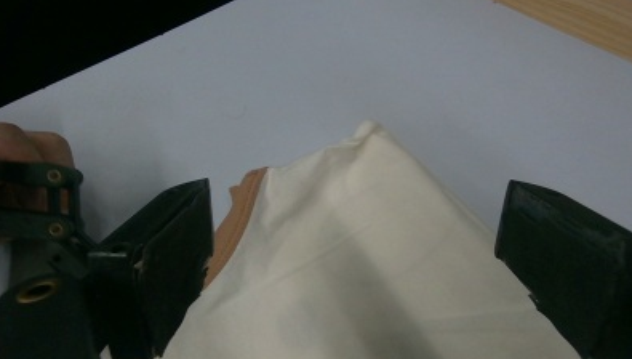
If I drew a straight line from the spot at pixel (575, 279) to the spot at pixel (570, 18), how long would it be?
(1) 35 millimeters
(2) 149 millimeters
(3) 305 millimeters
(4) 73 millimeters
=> 3
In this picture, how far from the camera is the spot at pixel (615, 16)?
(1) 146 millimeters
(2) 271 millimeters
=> 2
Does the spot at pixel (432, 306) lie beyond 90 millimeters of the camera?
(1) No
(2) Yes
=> 2
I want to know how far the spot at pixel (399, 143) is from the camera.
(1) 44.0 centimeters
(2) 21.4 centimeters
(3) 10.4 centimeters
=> 2
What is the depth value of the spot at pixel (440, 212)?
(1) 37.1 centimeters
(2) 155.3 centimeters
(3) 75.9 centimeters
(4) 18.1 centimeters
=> 4
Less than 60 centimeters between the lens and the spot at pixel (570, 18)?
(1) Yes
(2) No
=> 1
